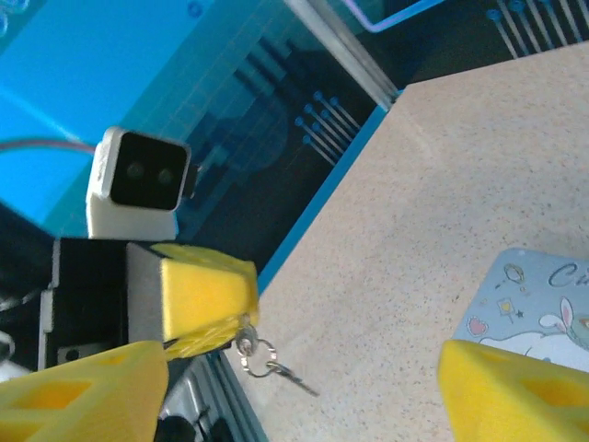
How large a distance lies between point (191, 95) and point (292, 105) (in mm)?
215

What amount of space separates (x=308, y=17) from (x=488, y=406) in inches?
32.79

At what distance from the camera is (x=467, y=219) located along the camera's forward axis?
0.47 m

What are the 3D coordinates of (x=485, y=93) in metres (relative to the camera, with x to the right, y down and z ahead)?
(0.311, -0.215, 0.587)

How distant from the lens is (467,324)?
0.31 m

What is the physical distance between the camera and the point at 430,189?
0.55 meters

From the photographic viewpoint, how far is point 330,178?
84.8cm

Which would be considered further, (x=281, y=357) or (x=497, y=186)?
(x=281, y=357)

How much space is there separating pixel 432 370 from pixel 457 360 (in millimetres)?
345

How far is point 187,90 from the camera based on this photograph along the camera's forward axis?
700mm

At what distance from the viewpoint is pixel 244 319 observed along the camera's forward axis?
6.13 inches

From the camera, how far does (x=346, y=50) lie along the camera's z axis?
2.605 ft

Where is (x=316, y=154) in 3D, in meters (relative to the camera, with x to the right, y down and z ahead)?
(0.047, -0.164, 0.839)

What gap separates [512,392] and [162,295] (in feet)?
0.41

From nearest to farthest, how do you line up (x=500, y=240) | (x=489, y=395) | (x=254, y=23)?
(x=489, y=395) < (x=500, y=240) < (x=254, y=23)

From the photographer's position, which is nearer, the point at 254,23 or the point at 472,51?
the point at 472,51

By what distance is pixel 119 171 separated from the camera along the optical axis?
187 mm

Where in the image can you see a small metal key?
(246, 336)
